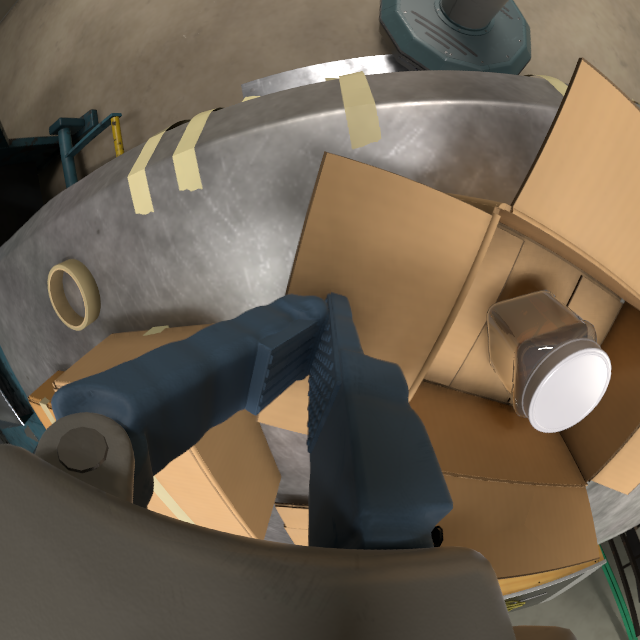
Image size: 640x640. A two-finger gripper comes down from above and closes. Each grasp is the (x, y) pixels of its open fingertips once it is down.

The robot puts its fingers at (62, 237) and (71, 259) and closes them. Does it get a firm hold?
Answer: No

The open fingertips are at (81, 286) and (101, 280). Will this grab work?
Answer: Yes

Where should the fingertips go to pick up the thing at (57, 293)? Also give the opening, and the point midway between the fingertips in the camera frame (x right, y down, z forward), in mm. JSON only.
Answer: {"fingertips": [[83, 308], [90, 333]], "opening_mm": 37, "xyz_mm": [-306, 1, 314]}

